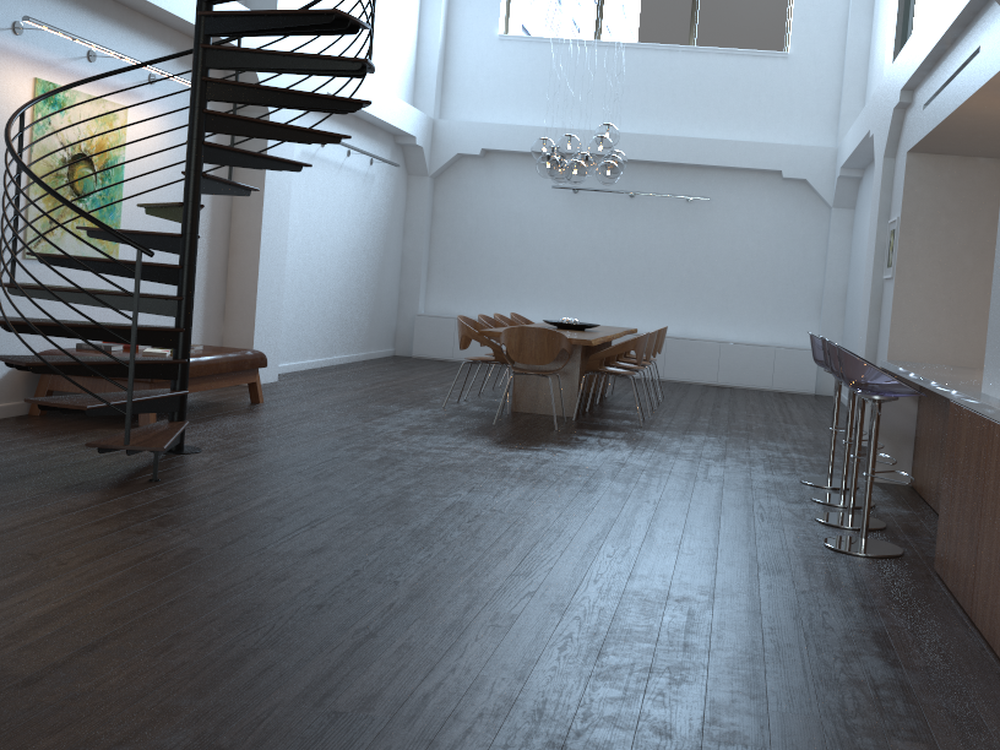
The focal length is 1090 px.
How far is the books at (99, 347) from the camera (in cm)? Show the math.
Edges: (75, 344), (127, 348)
True size ≈ 37.1 cm
Size in pixels = sqrt((127 - 75)^2 + (348 - 344)^2) = 52 px
Depth = focal length * true size / size in pixels = 1090 * 37.1 / 52 = 777.7 cm
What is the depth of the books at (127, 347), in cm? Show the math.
Edges: (101, 345), (149, 347)
True size ≈ 36.2 cm
Size in pixels = sqrt((149 - 101)^2 + (347 - 345)^2) = 48 px
Depth = focal length * true size / size in pixels = 1090 * 36.2 / 48 = 822.0 cm
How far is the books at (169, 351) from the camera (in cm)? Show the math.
Edges: (146, 351), (200, 348)
True size ≈ 40.1 cm
Size in pixels = sqrt((200 - 146)^2 + (351 - 348)^2) = 54 px
Depth = focal length * true size / size in pixels = 1090 * 40.1 / 54 = 809.4 cm
